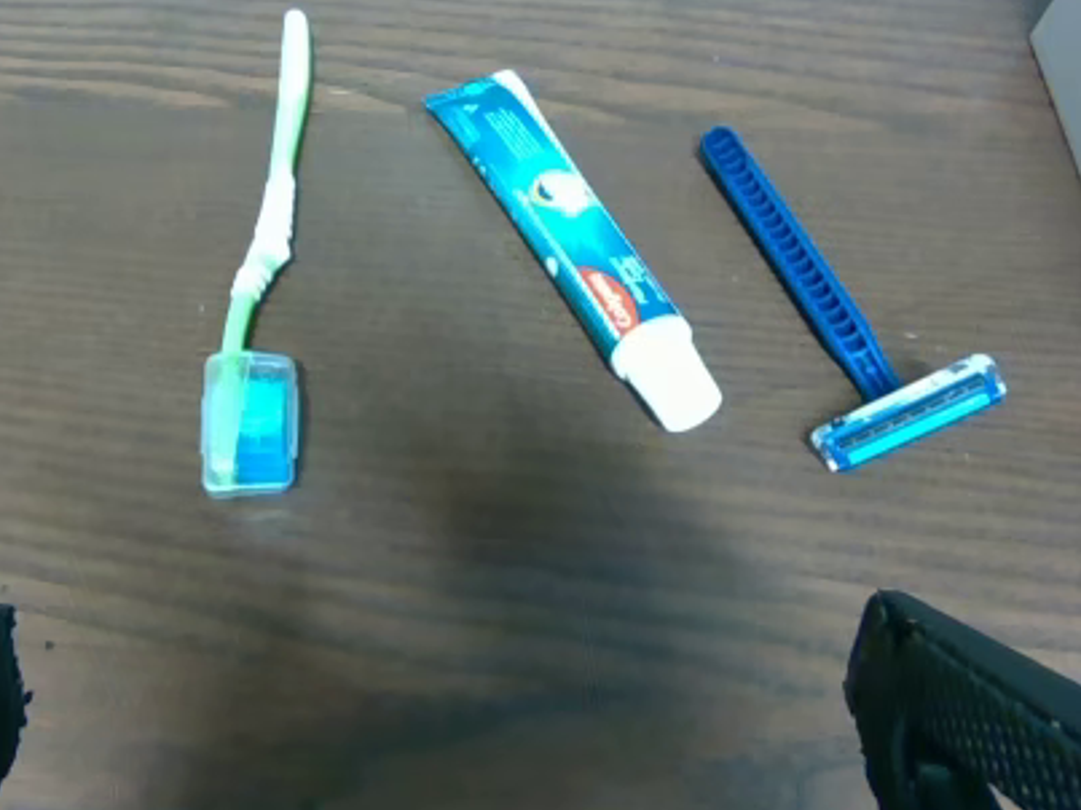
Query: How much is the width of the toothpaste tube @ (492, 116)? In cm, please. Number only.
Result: 2.3
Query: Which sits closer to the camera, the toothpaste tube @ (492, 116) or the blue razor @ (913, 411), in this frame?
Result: blue razor
